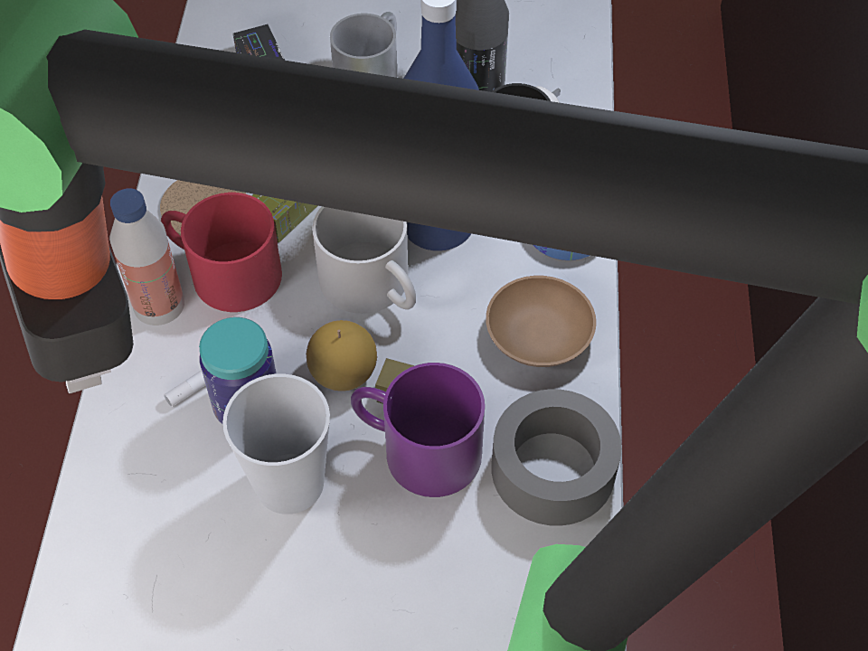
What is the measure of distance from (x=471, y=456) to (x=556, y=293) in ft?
0.736

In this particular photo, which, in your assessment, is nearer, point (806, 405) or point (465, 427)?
point (806, 405)

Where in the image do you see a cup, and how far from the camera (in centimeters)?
(279, 435), 112.3 centimeters

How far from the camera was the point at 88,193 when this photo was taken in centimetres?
60.6

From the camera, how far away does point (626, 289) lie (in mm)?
2079

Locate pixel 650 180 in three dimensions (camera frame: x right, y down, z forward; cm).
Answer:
(8.2, -5.5, 47.1)

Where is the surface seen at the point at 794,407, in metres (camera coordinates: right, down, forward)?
(0.157, 0.036, 0.546)

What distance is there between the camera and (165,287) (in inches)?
47.05

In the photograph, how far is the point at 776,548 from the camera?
1.795 meters

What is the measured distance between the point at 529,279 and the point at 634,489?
28.52 inches

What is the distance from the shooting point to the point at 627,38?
2430 millimetres

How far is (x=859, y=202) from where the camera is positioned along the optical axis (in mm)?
454

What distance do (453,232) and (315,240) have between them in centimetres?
15.4

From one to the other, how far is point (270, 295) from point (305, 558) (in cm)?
28.7

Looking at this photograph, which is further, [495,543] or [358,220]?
[358,220]

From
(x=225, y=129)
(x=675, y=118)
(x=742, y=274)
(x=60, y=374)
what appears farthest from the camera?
(x=675, y=118)

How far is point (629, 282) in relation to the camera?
82.20 inches

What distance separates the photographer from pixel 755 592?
1.771 meters

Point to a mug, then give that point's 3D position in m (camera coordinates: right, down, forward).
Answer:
(362, 277), at (-0.069, -0.046, 1.193)
